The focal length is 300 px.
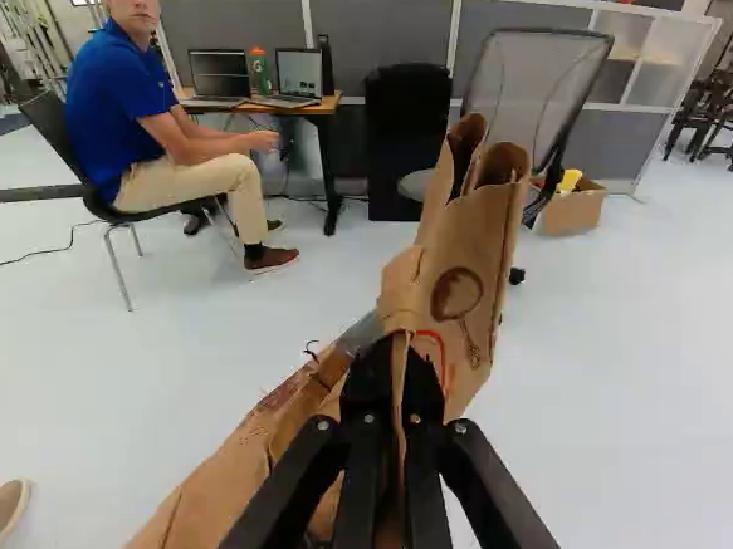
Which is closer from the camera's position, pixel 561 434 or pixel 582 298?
pixel 561 434

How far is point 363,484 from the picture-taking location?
0.311 feet

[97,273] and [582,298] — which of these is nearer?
[582,298]

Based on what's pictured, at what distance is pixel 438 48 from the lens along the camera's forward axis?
5.525ft

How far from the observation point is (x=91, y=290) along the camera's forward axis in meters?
1.631

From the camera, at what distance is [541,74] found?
107.3 cm

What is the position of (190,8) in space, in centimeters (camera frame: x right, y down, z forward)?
(-86.3, -131.2, 160.8)

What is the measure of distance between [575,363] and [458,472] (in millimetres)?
1359

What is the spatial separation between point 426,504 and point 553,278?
1820mm

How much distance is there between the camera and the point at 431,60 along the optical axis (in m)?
1.726

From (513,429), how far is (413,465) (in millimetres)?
1091

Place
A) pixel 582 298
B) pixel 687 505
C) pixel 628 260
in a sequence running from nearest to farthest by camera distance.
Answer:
pixel 687 505 → pixel 582 298 → pixel 628 260

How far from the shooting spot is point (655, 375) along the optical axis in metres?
1.087

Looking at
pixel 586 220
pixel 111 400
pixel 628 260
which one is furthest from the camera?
pixel 586 220

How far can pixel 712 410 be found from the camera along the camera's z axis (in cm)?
95.4

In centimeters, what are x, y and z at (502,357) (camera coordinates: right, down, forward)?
(56.7, 34.6, 118.1)

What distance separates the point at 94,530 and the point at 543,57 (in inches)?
80.17

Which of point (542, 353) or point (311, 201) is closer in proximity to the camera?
point (542, 353)

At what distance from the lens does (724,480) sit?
771 millimetres

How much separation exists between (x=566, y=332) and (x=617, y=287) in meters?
0.546

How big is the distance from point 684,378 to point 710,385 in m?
0.100

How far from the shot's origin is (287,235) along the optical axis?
2.035 metres

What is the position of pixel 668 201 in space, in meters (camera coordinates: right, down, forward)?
(2.553, -0.625, 2.337)
